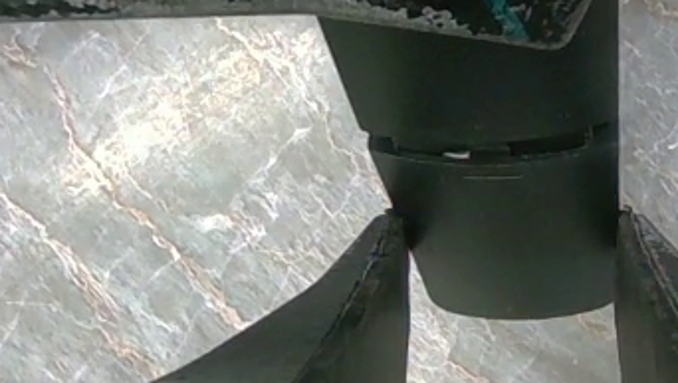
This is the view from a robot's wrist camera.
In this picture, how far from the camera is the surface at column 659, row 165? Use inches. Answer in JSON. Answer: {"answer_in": 9}
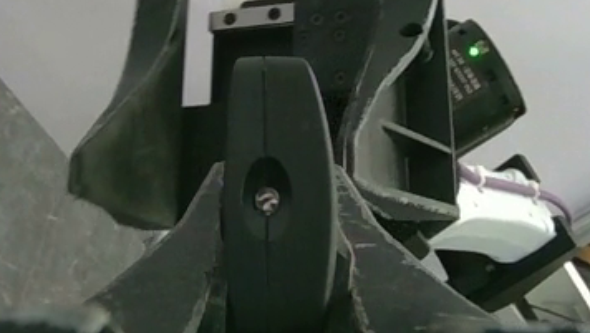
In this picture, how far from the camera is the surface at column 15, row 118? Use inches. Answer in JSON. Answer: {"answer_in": 32}
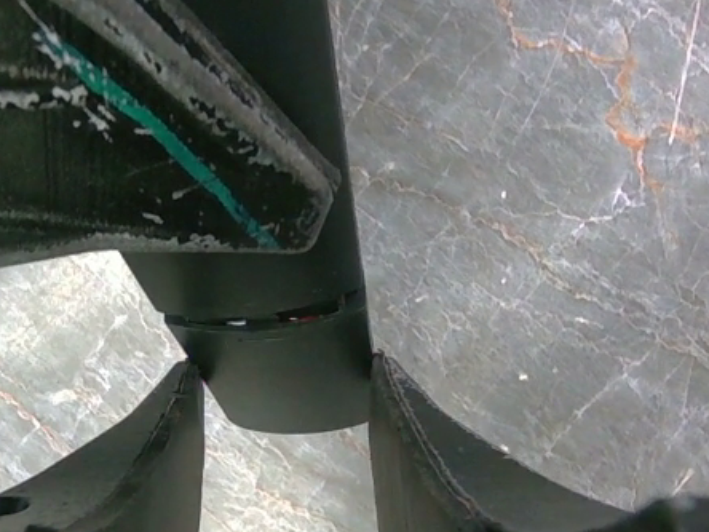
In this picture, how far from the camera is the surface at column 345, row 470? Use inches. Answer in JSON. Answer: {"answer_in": 10}
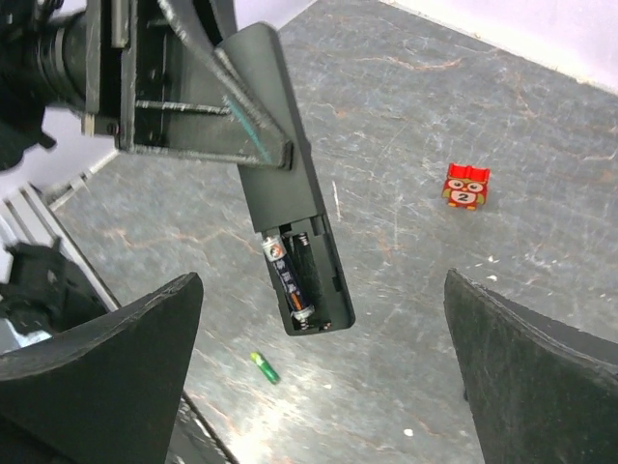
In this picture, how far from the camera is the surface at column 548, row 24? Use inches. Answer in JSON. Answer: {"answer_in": 25}
